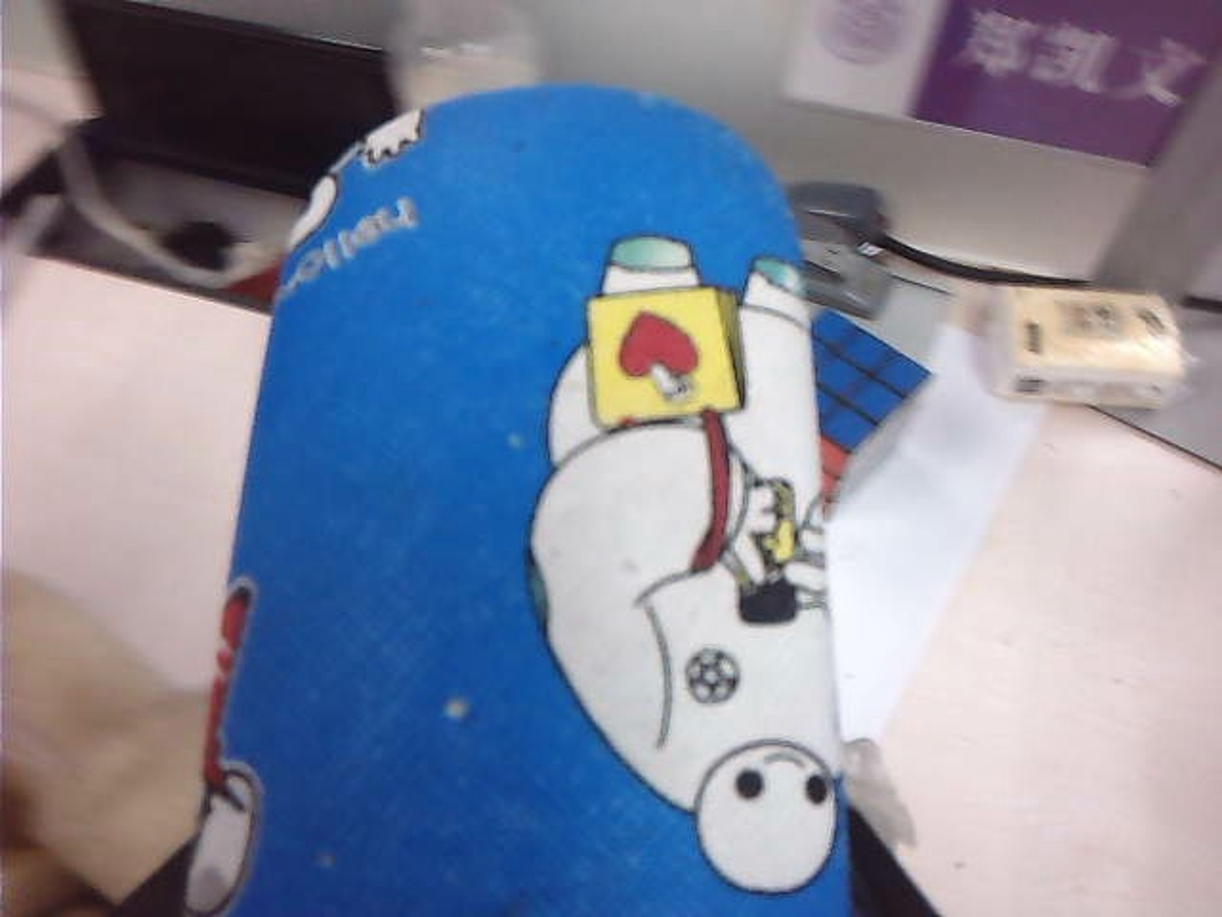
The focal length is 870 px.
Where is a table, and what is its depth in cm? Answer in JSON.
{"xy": [1070, 652], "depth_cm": 36.7}
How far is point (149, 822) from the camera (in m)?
0.32
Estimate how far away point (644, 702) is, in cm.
7.3
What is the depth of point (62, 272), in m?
0.49
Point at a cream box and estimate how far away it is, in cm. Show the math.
Pixel: (1079, 344)
Edges: (1079, 404), (1086, 290)
Span in pixels = √((1086 − 1079)² + (404 − 290)²) = 114 px
Real span ≈ 5.9 cm
Distance from the camera = focal length × real span / span in pixels = 870 × 5.9 / 114 = 45.0 cm
